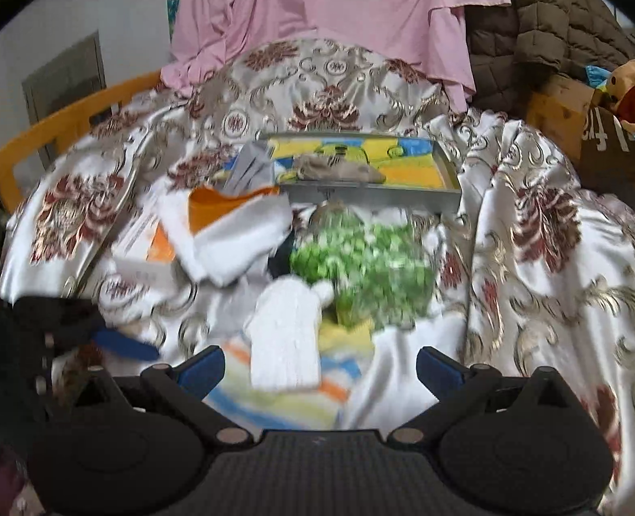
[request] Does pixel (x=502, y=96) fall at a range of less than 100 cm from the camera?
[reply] Yes.
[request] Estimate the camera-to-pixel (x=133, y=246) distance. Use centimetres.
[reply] 28.1
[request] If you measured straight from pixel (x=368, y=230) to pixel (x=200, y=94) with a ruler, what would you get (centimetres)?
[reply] 66.7
